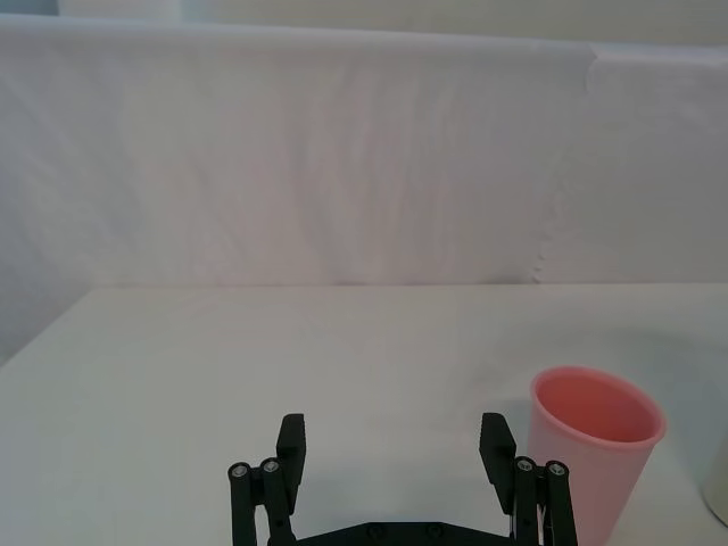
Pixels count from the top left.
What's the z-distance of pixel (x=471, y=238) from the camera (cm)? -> About 60.5 cm.
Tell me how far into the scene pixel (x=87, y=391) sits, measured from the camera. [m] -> The camera is 0.400 m from pixel (x=87, y=391).
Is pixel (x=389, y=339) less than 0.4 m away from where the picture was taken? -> Nope.
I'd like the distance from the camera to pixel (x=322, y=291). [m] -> 0.602 m from the camera.
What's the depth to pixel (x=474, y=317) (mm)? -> Looks like 551 mm.
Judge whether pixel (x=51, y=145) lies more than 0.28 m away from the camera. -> Yep.
